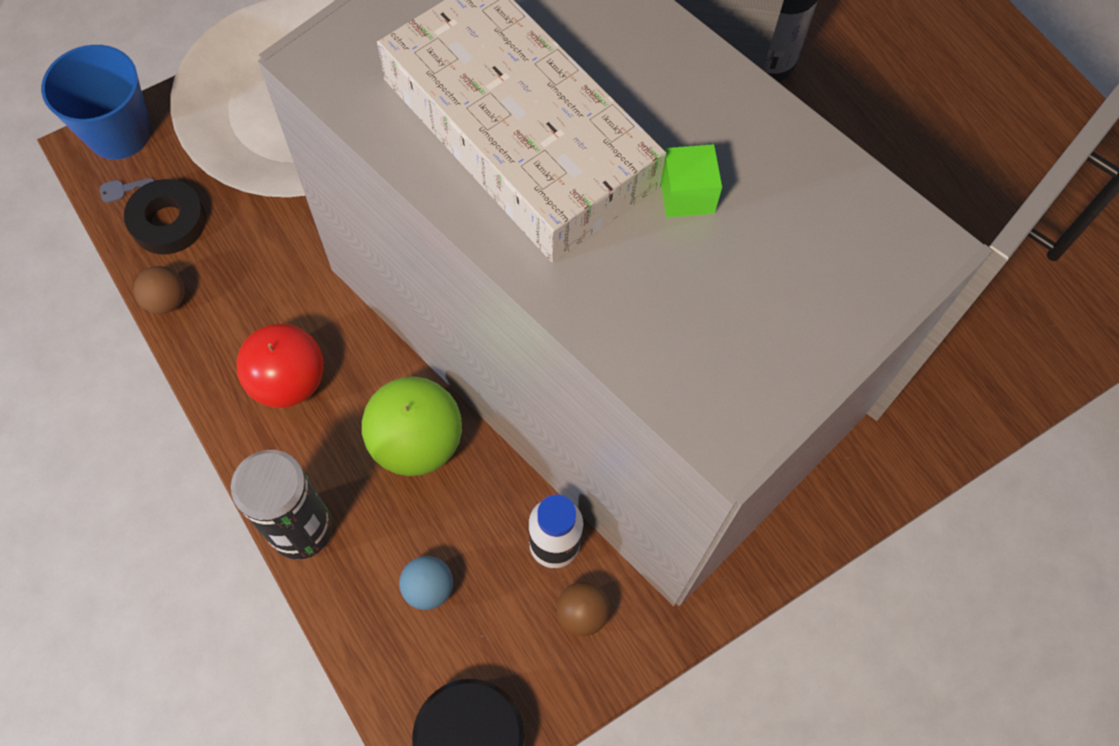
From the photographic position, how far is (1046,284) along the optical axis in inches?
40.94

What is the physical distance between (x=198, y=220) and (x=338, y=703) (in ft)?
2.771

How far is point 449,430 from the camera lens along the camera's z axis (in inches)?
35.79

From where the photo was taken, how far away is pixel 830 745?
5.239 feet

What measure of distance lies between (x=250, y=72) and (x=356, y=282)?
0.280 m

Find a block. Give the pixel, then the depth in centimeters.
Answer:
(691, 181), 68.8 centimeters

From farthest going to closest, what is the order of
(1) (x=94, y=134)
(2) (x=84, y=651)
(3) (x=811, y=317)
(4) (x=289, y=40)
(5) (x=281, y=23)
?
(2) (x=84, y=651), (5) (x=281, y=23), (1) (x=94, y=134), (4) (x=289, y=40), (3) (x=811, y=317)

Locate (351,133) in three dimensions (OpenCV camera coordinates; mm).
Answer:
(-137, -158, 734)

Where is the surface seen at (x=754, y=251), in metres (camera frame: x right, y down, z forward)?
(0.123, -0.077, 0.706)

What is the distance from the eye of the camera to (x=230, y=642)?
5.368ft

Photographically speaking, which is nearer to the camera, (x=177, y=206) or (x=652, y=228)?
(x=652, y=228)

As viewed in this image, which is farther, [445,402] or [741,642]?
[741,642]

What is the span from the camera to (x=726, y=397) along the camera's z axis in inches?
26.25

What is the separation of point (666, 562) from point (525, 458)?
17.4cm

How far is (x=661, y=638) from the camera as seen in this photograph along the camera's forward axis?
0.906 metres

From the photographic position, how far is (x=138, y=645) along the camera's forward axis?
1.632m

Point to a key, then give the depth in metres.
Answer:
(119, 189), 1.056 metres

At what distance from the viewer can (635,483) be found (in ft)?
2.488

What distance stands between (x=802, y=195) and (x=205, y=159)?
59.7 cm
